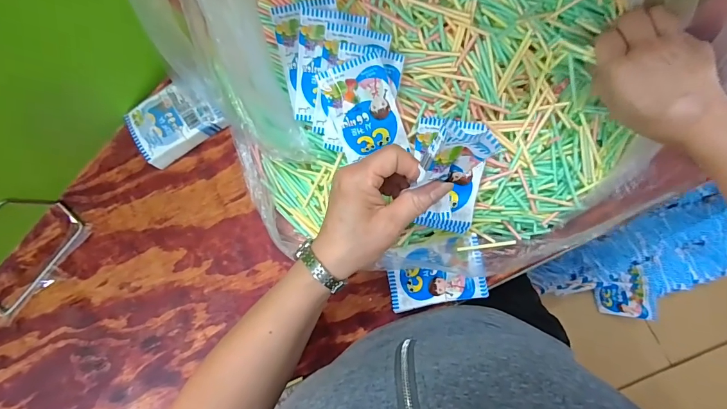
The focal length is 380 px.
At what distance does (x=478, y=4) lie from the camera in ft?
1.204

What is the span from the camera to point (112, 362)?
1.517 feet

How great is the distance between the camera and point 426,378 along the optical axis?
23.8 cm

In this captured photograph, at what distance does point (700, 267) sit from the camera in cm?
69.7

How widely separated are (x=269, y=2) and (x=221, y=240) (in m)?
0.270

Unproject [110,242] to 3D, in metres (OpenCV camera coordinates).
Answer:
(-0.309, 0.046, 0.469)

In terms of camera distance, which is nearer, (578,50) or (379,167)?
(379,167)

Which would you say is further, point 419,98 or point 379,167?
point 419,98

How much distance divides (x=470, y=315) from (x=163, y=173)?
1.297 feet

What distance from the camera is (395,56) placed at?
0.375 meters

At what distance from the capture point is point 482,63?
1.256 feet

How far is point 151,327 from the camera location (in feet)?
1.517

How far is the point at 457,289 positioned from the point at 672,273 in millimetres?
548

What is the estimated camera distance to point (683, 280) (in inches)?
27.71

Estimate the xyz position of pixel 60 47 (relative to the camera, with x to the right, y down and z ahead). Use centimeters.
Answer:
(-39.4, -20.4, 49.8)

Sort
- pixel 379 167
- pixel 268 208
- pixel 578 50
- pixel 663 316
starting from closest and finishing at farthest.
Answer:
1. pixel 379 167
2. pixel 578 50
3. pixel 268 208
4. pixel 663 316

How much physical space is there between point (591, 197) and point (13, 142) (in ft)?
2.191

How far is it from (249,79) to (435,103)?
7.33 inches

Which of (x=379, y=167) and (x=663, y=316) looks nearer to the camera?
(x=379, y=167)

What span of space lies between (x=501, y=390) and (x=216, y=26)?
0.332m

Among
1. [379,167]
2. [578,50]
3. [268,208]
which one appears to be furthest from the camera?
[268,208]

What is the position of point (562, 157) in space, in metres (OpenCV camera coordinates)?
(0.214, -0.051, 0.411)

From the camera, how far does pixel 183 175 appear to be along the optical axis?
470 mm
